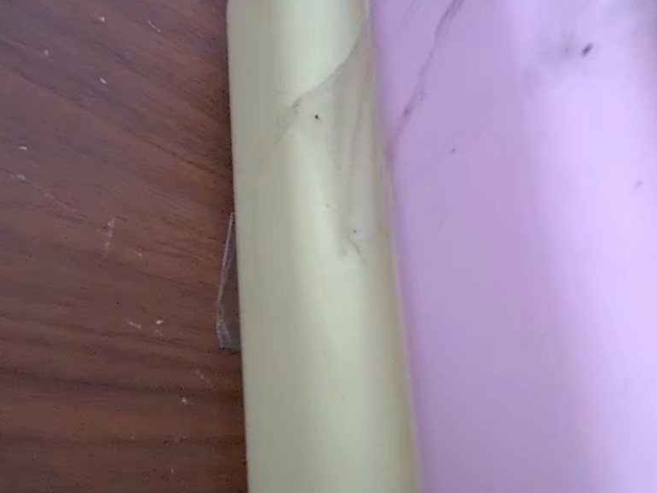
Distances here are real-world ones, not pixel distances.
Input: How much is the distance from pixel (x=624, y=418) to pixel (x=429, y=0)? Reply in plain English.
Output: Straight line: 9.2 cm.
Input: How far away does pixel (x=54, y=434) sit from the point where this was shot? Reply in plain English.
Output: I'd say 16.3 cm.
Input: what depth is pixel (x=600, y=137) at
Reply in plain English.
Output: Estimated at 8.6 cm.
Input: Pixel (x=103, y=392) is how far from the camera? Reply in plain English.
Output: I'd say 17.3 cm.
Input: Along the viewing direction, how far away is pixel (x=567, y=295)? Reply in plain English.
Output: About 8.3 cm.
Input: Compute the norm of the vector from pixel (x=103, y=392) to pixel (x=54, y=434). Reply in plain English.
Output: Somewhere around 1.5 cm.
